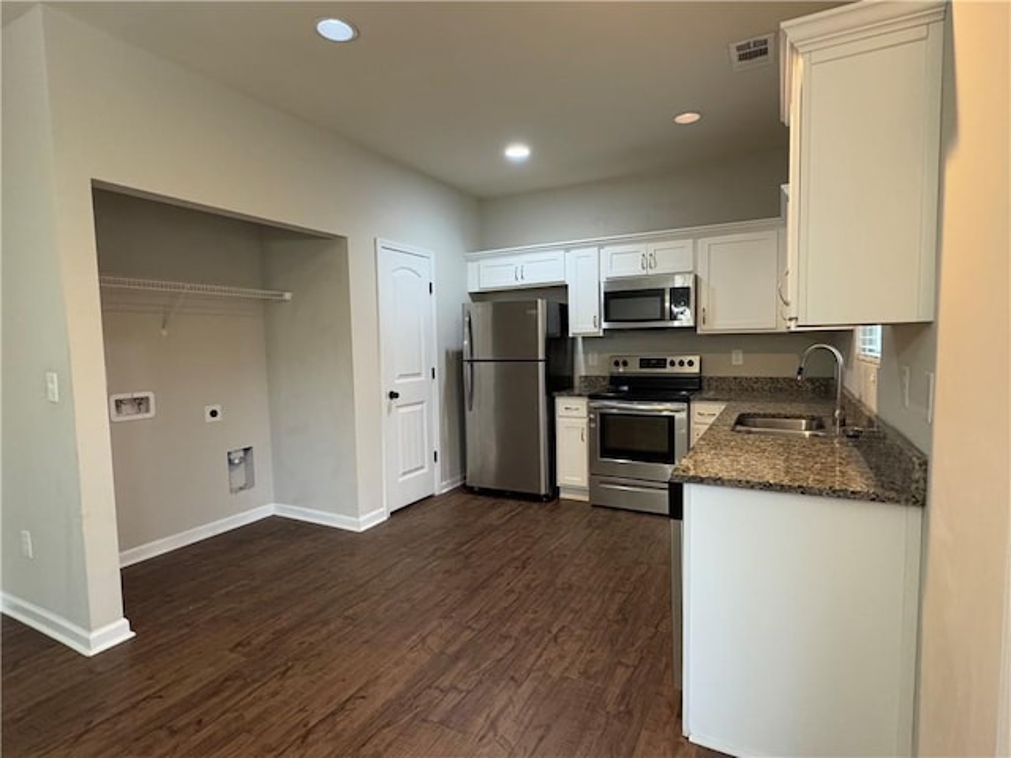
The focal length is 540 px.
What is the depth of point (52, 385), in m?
2.334
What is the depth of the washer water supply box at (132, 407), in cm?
325.8
